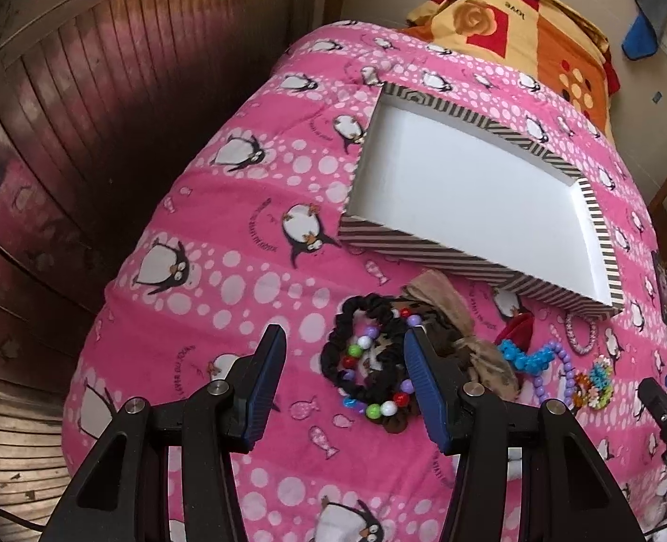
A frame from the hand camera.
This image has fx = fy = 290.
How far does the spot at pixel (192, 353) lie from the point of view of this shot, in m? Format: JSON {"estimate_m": 0.179}
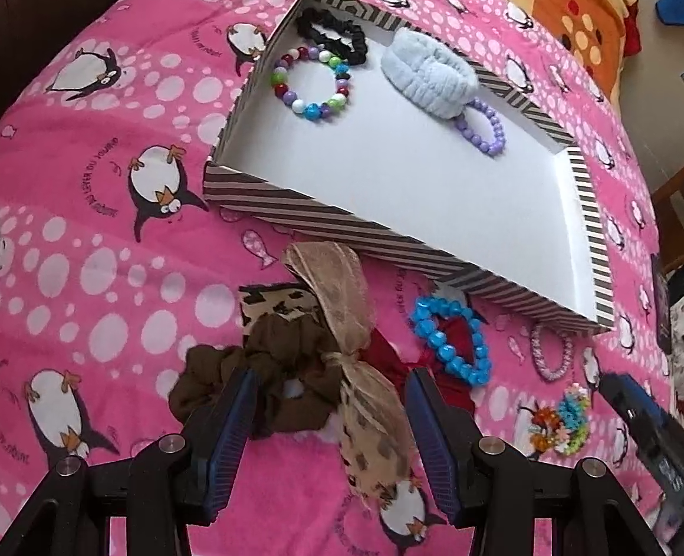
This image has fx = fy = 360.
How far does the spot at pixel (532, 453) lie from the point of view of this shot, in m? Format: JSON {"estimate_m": 0.224}
